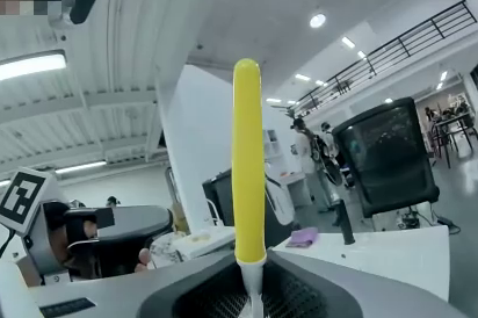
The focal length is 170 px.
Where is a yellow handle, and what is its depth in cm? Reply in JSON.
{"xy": [247, 151], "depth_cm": 7.9}
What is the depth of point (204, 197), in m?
1.934
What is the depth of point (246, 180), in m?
0.079
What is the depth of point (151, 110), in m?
2.583
